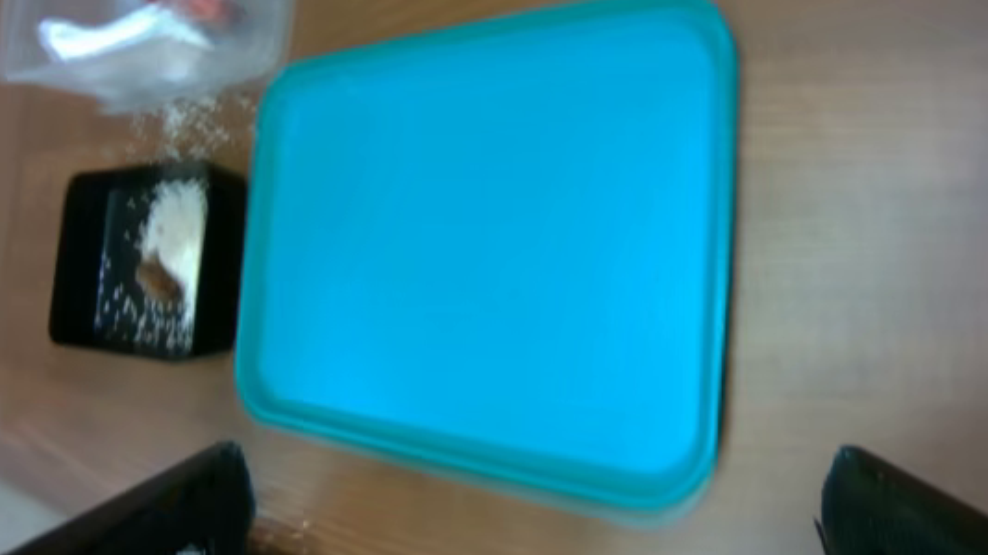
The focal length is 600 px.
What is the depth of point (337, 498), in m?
0.47
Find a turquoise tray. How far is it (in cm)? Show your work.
Location: (485, 293)
Opposite edges: (471, 471), (506, 18)
Apparent size = √((506 - 471)² + (471 - 18)²) = 454 px
Actual size ≈ 31.6 cm
Distance from the camera = focal length · actual size / apparent size = 600 · 31.6 / 454 = 41.8 cm
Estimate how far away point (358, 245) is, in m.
0.48
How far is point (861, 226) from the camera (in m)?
0.31
